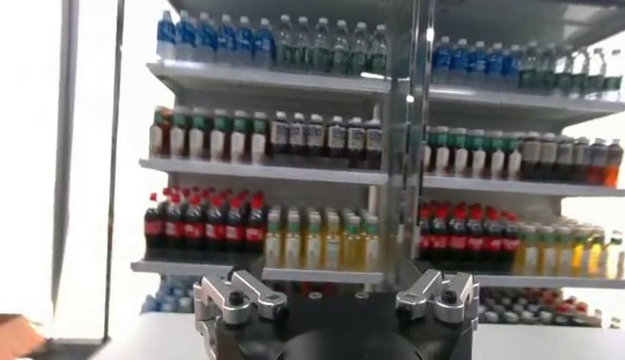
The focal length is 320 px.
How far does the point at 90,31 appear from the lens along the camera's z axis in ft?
5.537

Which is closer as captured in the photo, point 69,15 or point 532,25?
point 532,25

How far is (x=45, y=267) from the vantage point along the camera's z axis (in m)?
1.695

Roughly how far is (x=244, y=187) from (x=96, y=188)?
0.895 metres

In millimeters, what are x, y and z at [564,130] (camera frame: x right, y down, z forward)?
(1276, -277, 1612)

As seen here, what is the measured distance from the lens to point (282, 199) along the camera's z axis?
1.448 meters

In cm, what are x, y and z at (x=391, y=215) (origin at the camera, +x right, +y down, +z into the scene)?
(28.1, 10.7, 115.2)

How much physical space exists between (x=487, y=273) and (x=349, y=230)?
553mm

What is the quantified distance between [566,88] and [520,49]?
250 mm

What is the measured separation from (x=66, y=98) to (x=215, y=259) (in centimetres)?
129.7

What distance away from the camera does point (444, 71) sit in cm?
125.5

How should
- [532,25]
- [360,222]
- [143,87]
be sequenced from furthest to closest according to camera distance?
[143,87]
[532,25]
[360,222]

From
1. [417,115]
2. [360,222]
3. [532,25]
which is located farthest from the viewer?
[532,25]

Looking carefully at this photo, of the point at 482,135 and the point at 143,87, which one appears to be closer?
the point at 482,135

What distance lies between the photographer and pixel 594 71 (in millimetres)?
1286

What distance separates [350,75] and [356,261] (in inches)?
27.54

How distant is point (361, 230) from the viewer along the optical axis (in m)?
1.202

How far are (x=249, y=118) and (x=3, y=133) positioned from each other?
145.9 centimetres

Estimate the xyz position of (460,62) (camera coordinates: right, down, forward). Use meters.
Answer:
(0.581, -0.484, 1.258)

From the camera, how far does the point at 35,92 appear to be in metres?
1.670

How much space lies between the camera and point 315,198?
4.795 feet

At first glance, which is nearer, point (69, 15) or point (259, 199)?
point (259, 199)

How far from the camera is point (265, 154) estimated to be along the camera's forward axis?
3.863 ft
